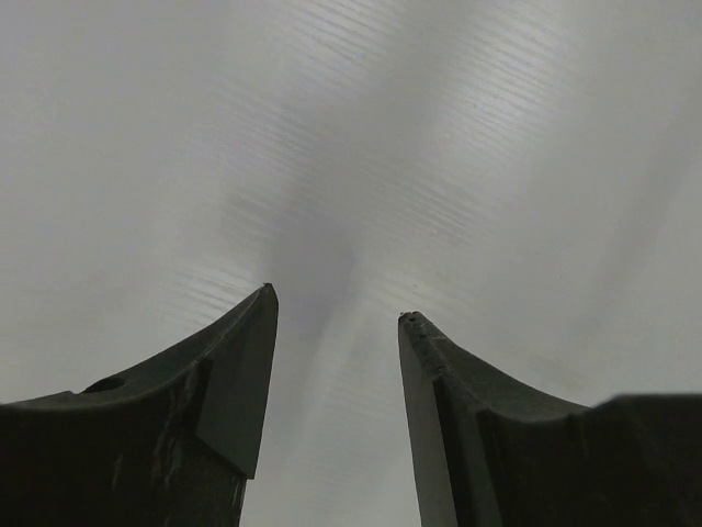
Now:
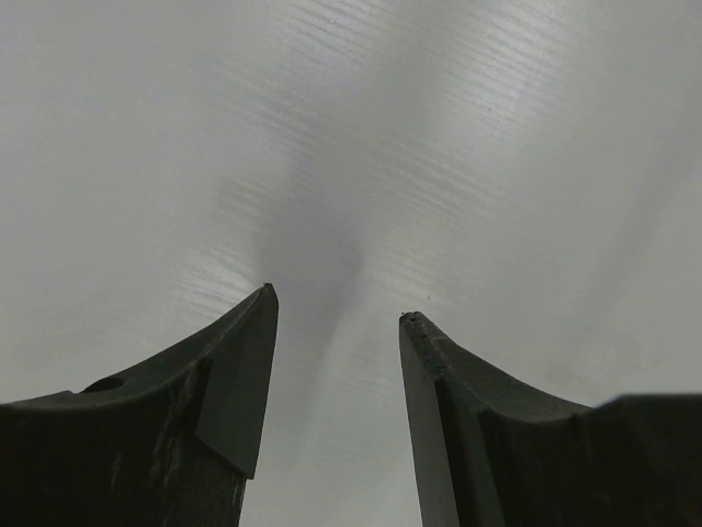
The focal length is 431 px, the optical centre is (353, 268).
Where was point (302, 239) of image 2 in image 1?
[301, 245]
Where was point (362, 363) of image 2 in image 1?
[358, 369]
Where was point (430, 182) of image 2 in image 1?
[427, 191]
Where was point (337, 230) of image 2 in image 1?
[335, 236]
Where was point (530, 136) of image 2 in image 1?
[527, 148]
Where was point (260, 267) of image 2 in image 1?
[259, 271]
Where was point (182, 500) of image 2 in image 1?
on the gripper
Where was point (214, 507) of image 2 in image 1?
on the gripper
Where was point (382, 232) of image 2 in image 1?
[379, 239]
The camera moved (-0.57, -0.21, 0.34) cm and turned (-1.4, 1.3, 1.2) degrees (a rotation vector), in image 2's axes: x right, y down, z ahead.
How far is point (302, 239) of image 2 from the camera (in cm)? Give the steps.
Match in image 1: (301, 245)
Lens distortion: small
With the camera's turn undone = (301, 245) rotated by (1.4, -1.3, -1.2) degrees = (290, 236)
Shift in x = 290 - 302 = -12 px
Pixels from centre = 290 - 353 = -63 px
Depth = (focal length * move right - pixels from centre * move ahead) / shift = (431 * (-0.57) - (-63) * 0.34) / (-12) = (-245.67 - (-21.42)) / (-12) = -224.25 / (-12) = 18.7 cm
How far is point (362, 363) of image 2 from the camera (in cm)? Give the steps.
Match in image 1: (358, 369)
Lens distortion: small
With the camera's turn undone = (358, 369) rotated by (1.4, -1.3, -1.2) degrees = (350, 358)
Shift in x = 350 - 362 = -12 px
Pixels from centre = 350 - 353 = -3 px
Depth = (focal length * move right - pixels from centre * move ahead) / shift = (431 * (-0.57) - (-3) * 0.34) / (-12) = (-245.67 - (-1.02)) / (-12) = -244.65 / (-12) = 20.4 cm
